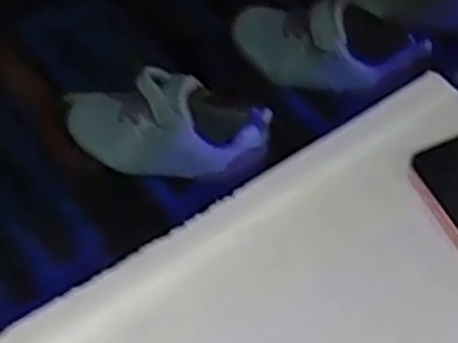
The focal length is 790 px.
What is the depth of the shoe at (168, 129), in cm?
58.2
